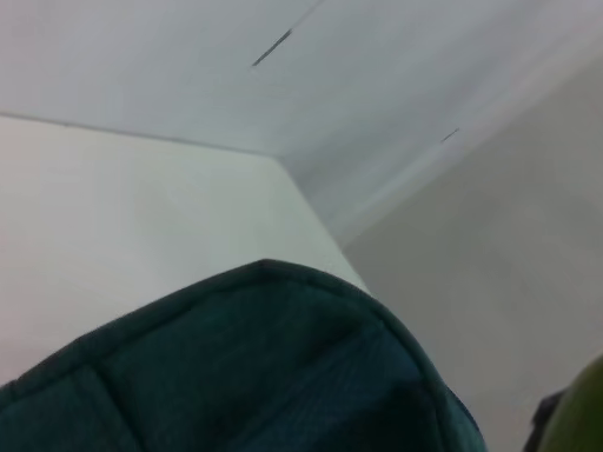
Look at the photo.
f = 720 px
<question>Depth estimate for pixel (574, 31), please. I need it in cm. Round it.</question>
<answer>Relative to the camera, pixel (574, 31) sits at a depth of 114cm.</answer>
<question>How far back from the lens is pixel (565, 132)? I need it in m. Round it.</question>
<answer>In this image, the depth of pixel (565, 132) is roughly 1.54m.</answer>
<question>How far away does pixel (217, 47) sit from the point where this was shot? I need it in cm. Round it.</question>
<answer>The depth of pixel (217, 47) is 54cm.</answer>
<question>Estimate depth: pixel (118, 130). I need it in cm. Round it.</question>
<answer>The camera sees pixel (118, 130) at a depth of 56cm.</answer>
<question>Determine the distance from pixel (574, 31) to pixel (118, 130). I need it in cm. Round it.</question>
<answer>Pixel (574, 31) and pixel (118, 130) sit about 85cm from each other.</answer>
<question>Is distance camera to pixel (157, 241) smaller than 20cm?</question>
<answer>no</answer>
